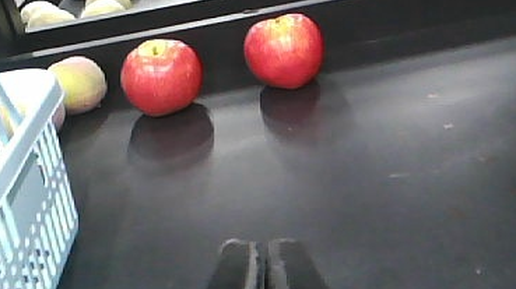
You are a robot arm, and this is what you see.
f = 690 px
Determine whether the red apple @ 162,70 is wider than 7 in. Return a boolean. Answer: false
